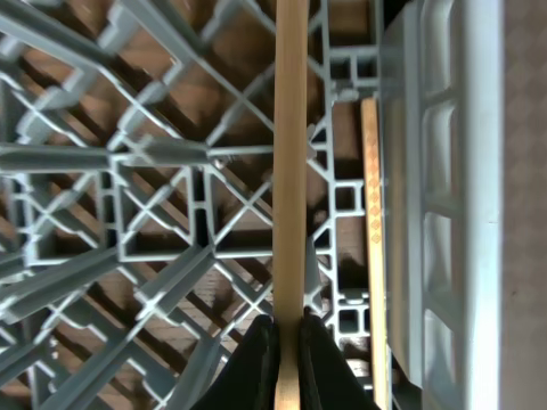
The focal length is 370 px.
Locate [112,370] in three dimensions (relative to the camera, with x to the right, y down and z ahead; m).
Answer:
(-0.083, 0.086, 0.192)

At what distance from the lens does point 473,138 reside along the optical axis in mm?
110

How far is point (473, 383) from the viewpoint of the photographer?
0.117m

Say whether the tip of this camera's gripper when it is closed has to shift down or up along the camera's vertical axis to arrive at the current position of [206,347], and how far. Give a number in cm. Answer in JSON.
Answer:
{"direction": "down", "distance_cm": 4.3}

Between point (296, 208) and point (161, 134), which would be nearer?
point (296, 208)

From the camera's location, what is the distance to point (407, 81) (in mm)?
153

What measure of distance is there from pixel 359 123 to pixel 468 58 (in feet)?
0.301

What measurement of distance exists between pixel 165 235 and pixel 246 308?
0.202ft

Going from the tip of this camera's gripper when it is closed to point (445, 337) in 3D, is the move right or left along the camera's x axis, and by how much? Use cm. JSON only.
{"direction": "right", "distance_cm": 6.2}

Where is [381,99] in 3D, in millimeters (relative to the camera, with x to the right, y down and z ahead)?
(56, -55, 190)

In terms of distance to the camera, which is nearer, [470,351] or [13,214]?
[470,351]

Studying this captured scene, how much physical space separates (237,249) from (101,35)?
0.137 metres

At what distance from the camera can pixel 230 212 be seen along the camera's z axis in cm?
20.4

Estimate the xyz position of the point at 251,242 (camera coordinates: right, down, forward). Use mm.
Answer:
(-12, 21, 209)

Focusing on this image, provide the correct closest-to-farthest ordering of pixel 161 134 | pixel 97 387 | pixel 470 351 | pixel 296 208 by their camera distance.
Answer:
pixel 296 208 < pixel 470 351 < pixel 97 387 < pixel 161 134

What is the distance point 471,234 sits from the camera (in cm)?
11.3

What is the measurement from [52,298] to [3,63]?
137 millimetres

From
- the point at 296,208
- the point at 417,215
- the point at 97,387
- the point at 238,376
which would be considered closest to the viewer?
the point at 238,376

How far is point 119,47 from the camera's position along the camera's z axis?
20.5 cm

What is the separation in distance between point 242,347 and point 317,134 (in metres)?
0.142

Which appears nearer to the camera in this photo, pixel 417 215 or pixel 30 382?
pixel 417 215

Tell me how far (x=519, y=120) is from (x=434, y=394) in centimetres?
15.1

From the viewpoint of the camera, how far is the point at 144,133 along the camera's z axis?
0.674 ft

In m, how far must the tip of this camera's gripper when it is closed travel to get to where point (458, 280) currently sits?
0.066

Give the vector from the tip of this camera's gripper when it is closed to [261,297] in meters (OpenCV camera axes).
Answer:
(-0.008, 0.016, 0.103)

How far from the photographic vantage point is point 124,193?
206 millimetres

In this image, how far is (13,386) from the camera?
22.9 centimetres
